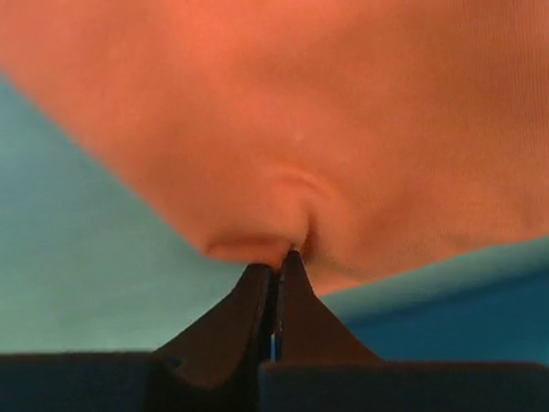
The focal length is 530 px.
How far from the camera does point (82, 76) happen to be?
4.72 inches

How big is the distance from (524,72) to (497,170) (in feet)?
0.091

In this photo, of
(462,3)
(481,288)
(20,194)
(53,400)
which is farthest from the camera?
(481,288)

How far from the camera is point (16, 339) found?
0.561 ft

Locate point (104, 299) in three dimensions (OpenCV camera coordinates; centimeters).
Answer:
(-5.2, 2.8, 16.4)

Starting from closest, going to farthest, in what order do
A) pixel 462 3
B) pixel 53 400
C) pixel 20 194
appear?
pixel 53 400, pixel 462 3, pixel 20 194

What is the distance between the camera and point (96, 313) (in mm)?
166

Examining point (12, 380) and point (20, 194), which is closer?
point (12, 380)

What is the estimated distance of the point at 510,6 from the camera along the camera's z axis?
4.50 inches

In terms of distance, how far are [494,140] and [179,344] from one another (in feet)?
0.315

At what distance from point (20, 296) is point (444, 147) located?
130 millimetres

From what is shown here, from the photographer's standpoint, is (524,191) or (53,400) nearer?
(53,400)

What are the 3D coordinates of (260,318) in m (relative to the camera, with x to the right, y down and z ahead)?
(-0.002, 0.020, 0.096)

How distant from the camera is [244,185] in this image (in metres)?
0.139

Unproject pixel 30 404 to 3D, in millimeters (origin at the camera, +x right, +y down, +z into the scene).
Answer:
(-15, 12, 33)

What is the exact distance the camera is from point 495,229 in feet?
0.492

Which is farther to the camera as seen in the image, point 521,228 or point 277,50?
point 521,228

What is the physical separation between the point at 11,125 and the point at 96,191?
2.6 cm

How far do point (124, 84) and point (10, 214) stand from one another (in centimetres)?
5.2

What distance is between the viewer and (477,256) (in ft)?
0.531

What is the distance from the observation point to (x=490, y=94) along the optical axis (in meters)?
0.127

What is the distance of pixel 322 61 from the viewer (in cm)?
12.1
